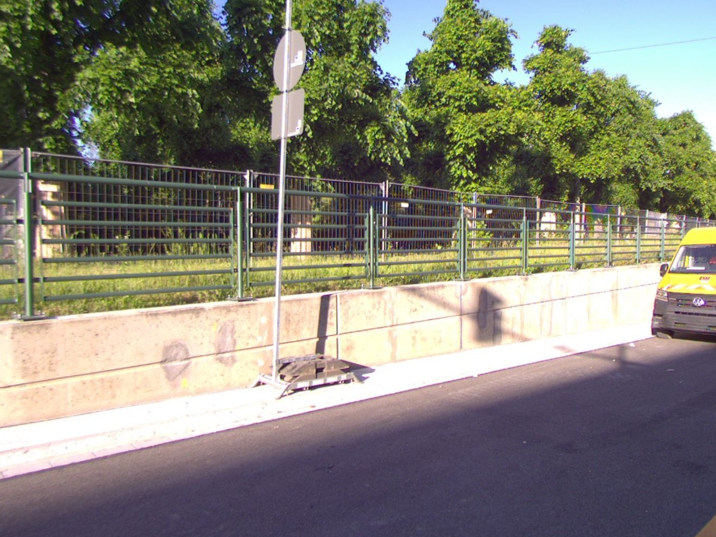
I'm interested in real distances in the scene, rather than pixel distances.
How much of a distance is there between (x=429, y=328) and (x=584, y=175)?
81.4 feet

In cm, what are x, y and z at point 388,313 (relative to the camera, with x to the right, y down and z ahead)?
(41, 58, 736)

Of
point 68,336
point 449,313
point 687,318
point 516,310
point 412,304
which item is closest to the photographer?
point 68,336

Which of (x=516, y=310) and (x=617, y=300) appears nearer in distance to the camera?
(x=516, y=310)

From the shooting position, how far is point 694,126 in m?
39.2

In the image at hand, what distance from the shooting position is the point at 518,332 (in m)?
9.56

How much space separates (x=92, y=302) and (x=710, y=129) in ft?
171

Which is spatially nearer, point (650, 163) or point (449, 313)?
point (449, 313)

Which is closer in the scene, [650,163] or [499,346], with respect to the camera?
[499,346]

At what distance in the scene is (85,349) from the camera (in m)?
4.89

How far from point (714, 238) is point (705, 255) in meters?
0.70

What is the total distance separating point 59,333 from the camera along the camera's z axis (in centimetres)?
476

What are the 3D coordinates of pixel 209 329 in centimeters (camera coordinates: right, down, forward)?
(-152, 61, 567)

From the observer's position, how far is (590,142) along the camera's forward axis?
26030 millimetres

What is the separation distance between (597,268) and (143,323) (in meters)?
9.68

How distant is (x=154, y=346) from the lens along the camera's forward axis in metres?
5.30

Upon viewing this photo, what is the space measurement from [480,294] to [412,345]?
175cm

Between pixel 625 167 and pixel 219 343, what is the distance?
27.4 m

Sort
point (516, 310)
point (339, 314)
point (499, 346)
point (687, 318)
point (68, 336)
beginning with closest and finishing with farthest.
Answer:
point (68, 336), point (339, 314), point (499, 346), point (516, 310), point (687, 318)

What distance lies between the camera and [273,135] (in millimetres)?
5944

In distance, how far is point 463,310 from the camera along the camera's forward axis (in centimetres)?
850

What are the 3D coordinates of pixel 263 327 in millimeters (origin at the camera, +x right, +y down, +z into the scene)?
(-1043, 627, 6087)

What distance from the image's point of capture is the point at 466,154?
64.2ft
